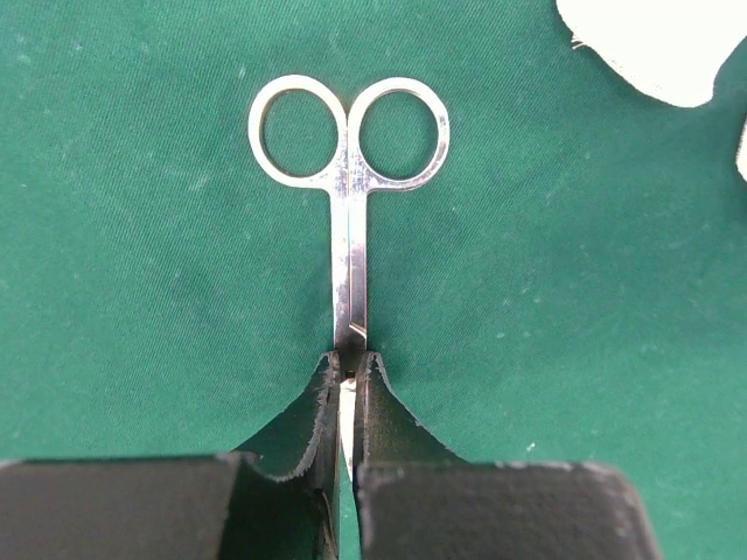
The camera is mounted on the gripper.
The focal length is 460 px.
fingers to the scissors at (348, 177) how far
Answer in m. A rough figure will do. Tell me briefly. About 0.06 m from the scissors at (348, 177).
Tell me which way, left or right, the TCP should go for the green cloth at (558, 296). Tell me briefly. Should be right.
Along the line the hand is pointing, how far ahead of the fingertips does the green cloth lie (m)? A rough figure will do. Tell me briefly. About 0.01 m, forward only.
